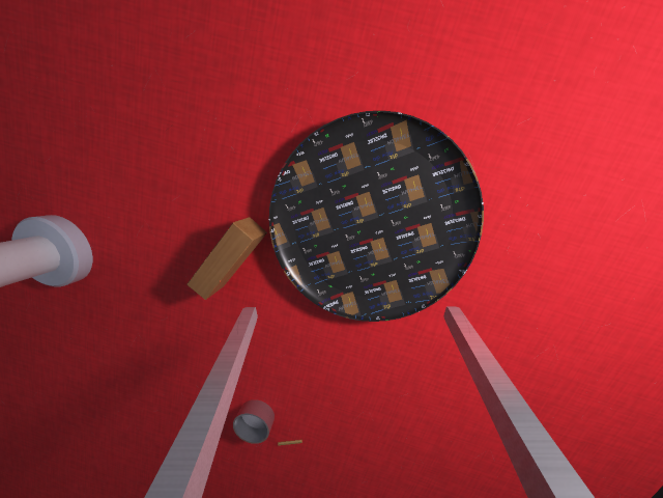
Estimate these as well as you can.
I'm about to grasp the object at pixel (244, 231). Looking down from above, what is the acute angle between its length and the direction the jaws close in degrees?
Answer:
48
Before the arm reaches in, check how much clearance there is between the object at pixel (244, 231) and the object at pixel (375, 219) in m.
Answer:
0.010
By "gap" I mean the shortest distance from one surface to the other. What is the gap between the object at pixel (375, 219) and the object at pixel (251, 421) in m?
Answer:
0.181
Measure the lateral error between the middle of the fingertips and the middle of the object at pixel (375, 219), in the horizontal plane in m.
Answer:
0.029
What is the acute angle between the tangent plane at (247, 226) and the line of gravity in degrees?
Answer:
1
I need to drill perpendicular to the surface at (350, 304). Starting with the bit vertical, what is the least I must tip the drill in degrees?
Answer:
27
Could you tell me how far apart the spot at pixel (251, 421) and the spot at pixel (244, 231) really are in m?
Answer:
0.286
